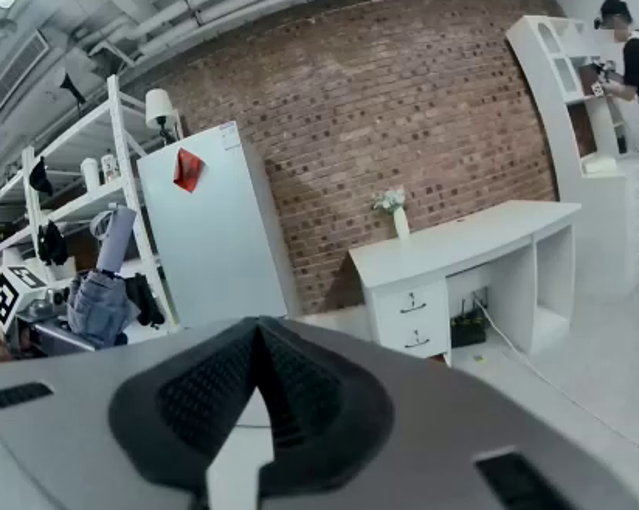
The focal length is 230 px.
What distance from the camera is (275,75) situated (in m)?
1.254

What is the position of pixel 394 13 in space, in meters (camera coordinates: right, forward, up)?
(0.674, 1.160, 1.656)

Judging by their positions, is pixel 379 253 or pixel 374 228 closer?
pixel 379 253

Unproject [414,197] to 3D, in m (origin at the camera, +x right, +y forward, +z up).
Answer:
(0.625, 1.493, 0.347)

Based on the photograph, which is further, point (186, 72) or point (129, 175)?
point (186, 72)

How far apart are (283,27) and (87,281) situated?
189.2 centimetres

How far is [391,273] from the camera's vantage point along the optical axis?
1035 mm

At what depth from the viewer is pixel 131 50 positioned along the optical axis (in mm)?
929

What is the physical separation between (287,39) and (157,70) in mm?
1096

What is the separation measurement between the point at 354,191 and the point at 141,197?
1.242 metres

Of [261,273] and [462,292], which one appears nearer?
[261,273]

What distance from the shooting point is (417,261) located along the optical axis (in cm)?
107.3

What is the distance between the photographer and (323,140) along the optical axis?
138.3 centimetres

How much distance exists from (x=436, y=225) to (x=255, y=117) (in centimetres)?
140.2

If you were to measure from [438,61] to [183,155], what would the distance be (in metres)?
1.764

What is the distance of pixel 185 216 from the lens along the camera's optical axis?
2.837 ft

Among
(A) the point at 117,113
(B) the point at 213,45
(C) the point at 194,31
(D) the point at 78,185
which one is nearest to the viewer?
(A) the point at 117,113

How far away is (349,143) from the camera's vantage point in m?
1.394

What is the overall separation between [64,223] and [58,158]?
0.504 meters

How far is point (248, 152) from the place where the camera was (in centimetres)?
93.6

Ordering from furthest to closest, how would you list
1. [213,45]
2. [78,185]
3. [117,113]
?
1. [78,185]
2. [213,45]
3. [117,113]

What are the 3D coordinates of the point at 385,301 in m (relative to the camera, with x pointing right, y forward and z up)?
(0.285, 1.051, -0.202)

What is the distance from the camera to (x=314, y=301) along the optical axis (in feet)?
5.391
